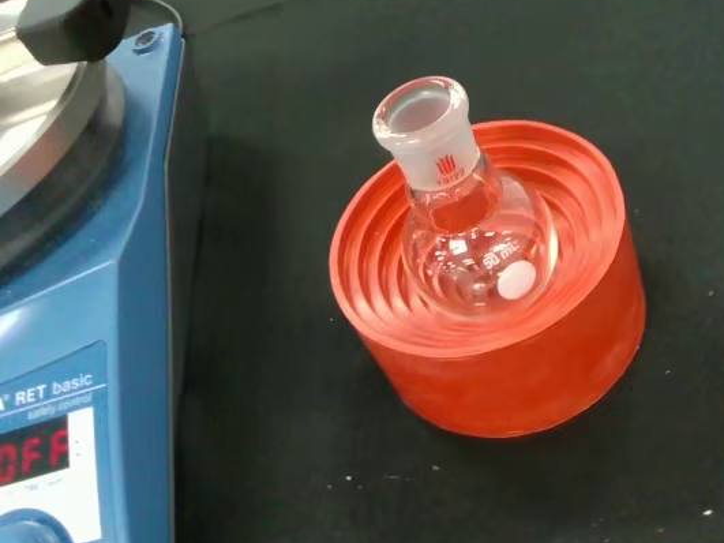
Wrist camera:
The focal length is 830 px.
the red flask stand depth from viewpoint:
24cm
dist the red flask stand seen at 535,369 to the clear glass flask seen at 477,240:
4cm
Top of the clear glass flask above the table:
9cm
